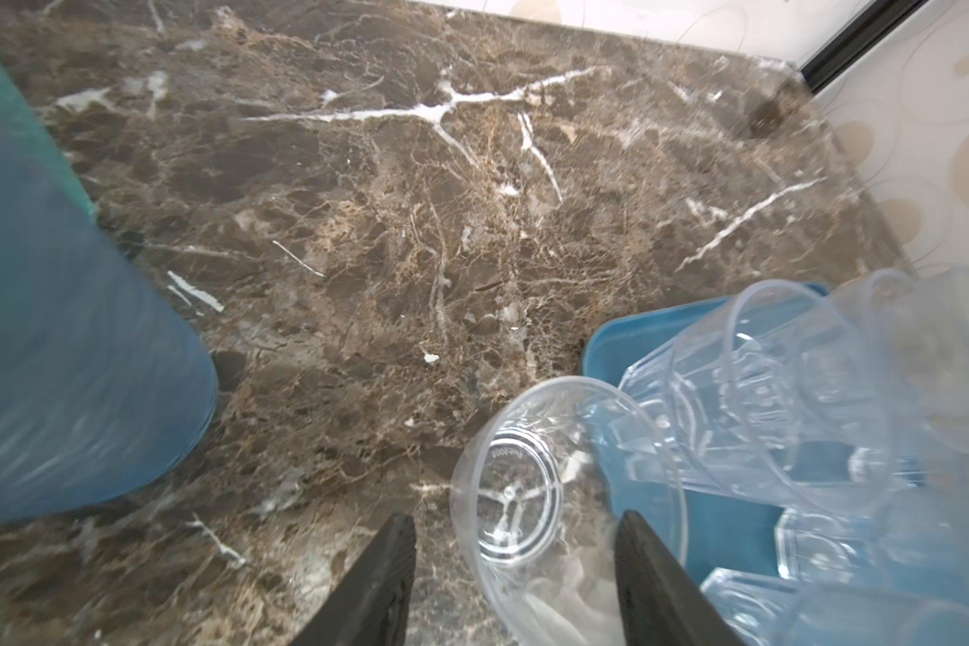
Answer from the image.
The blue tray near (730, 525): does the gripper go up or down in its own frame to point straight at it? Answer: down
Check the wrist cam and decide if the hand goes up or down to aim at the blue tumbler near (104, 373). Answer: up
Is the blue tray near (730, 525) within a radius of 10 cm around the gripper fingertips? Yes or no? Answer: no
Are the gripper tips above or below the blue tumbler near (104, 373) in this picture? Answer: below
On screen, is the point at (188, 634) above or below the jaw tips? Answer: below
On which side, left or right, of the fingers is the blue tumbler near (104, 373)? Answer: left
